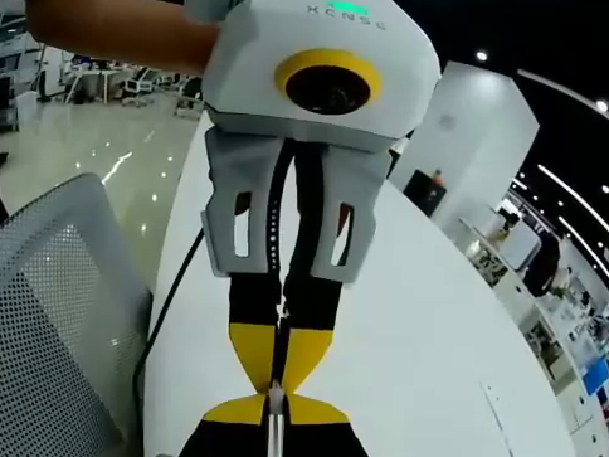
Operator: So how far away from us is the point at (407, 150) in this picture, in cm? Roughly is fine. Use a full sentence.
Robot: Looking through the camera, the point at (407, 150) is about 291 centimeters away.
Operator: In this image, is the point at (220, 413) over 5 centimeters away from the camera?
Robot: yep
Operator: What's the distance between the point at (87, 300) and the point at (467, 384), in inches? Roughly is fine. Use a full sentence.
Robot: distance from the point at (87, 300) to the point at (467, 384) is roughly 24 inches
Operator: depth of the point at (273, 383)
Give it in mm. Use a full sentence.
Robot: The camera is separated from the point at (273, 383) by 133 millimeters.
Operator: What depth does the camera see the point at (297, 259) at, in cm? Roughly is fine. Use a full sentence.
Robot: From the lens, the point at (297, 259) is about 15 centimeters away.
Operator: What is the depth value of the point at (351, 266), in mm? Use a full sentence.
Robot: The camera is separated from the point at (351, 266) by 144 millimeters.
